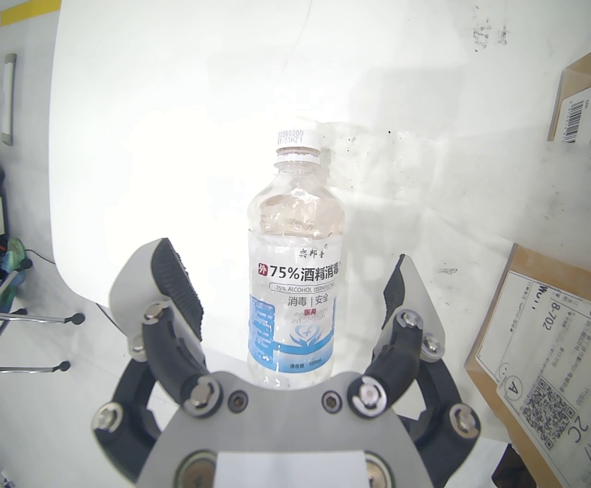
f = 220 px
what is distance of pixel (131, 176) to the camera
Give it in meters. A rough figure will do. 0.21 meters
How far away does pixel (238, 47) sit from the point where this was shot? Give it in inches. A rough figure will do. 7 inches
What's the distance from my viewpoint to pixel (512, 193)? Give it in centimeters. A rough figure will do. 14 centimeters
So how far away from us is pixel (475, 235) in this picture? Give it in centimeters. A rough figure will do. 16 centimeters
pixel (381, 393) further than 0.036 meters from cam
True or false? true
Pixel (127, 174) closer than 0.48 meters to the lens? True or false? true
